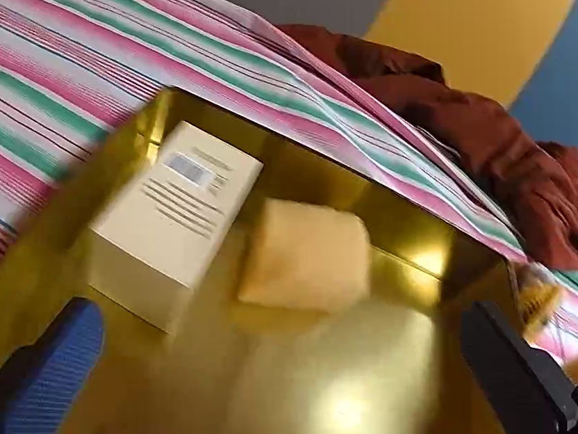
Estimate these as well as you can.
Would the centre of the photo get closer to the white box at (179, 224) if the white box at (179, 224) were nudged slightly rightward?
A: yes
B: no
A
To slide the dark red cloth at (491, 120) toward the centre of the photo, which side of it should I push, left or right?
A: left
B: right
B
